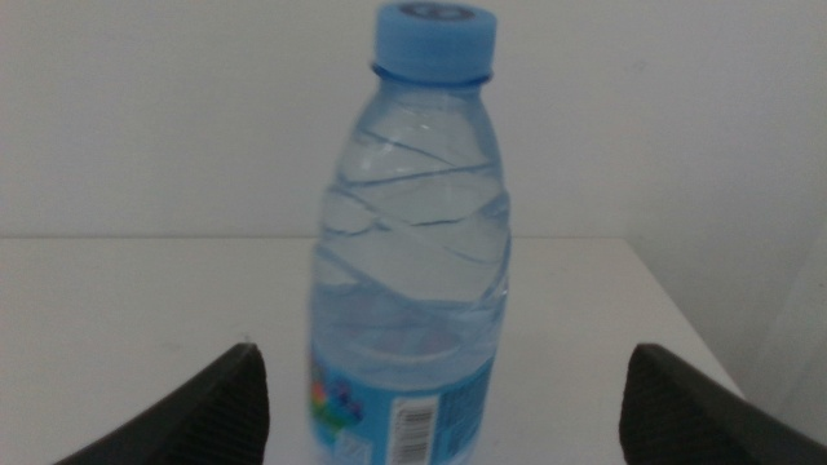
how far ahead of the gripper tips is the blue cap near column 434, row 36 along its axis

9.6 centimeters ahead.

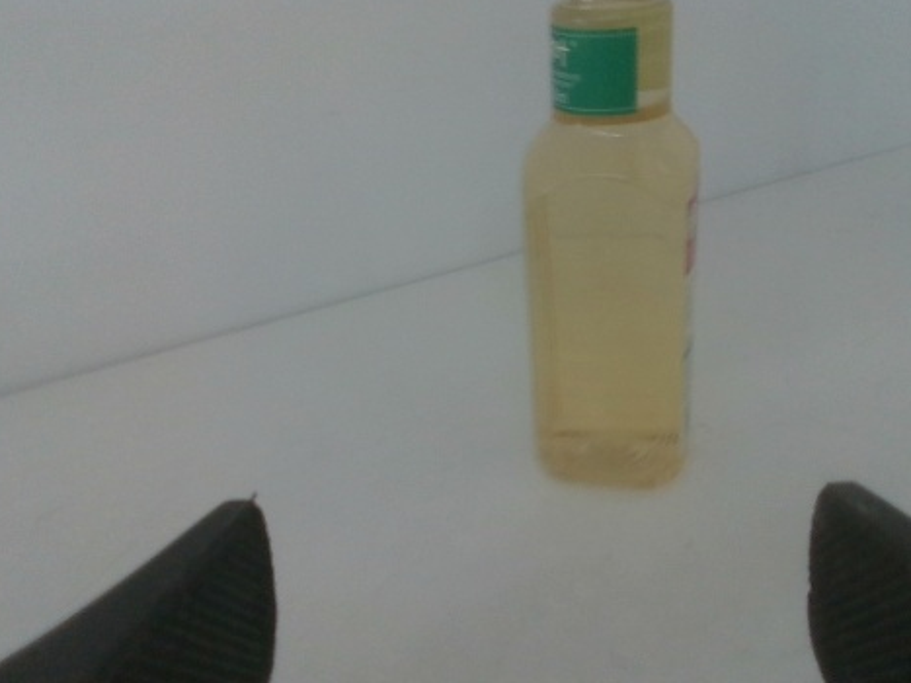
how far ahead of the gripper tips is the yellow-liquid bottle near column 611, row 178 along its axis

19.4 centimeters ahead.

